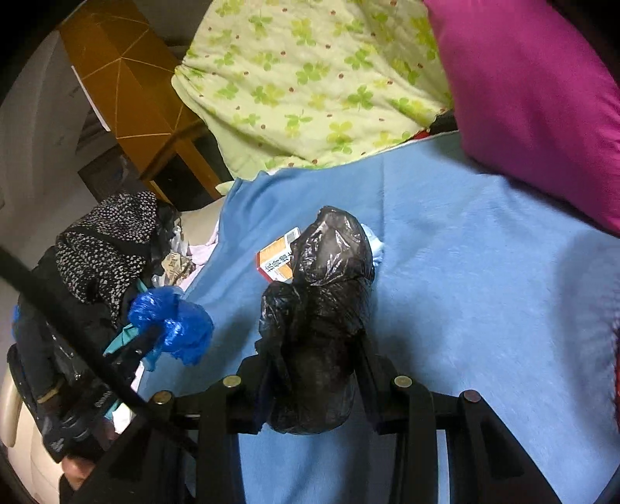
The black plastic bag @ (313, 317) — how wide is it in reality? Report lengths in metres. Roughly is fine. 0.05 metres
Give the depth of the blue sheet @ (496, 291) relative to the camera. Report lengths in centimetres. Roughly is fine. 18 centimetres
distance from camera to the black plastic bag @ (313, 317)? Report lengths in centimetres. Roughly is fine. 11 centimetres
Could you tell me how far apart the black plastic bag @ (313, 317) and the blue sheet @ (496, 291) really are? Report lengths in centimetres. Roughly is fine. 19 centimetres
